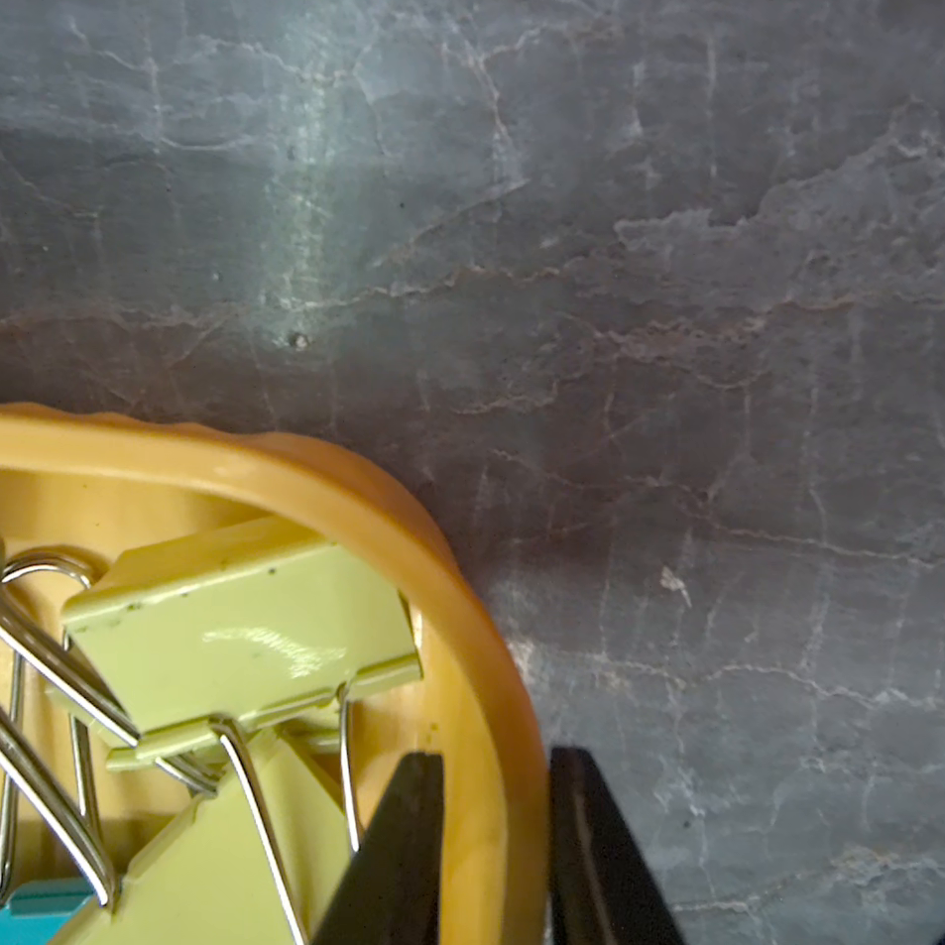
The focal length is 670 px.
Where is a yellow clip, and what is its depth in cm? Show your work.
Pixel: (236, 619)
Opposite edges: (208, 531), (268, 726)
Apparent span = √((268 − 208)² + (726 − 531)²) = 204 px
True span ≈ 3.5 cm
Depth = focal length × true span / apparent span = 670 × 3.5 / 204 = 11.5 cm
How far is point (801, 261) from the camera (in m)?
0.14
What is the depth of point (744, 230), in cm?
14.2
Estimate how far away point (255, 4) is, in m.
0.13
